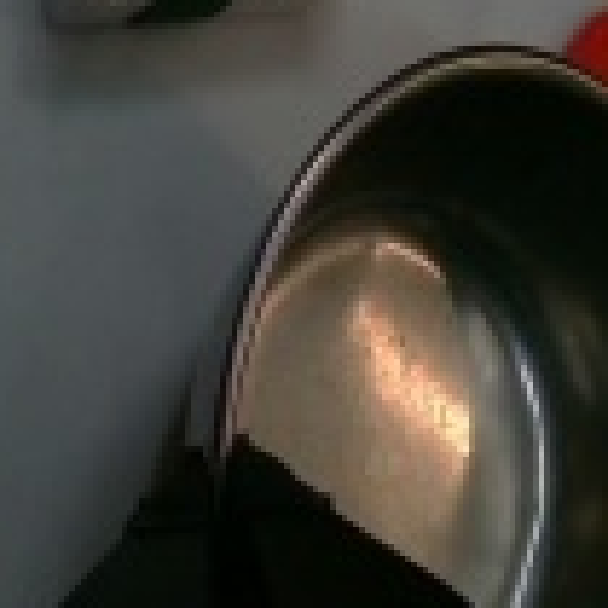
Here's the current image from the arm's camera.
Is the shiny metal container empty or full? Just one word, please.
Empty
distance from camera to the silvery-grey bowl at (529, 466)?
7.4 in.
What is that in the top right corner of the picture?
Part of a red object
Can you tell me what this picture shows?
A close, blurry view of a shiny metal pot or bowl on a pale grey surface, with dark gripper fingers at its rim and bits of other objects at the top edge.
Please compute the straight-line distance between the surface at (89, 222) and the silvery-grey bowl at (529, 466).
3.8 in.
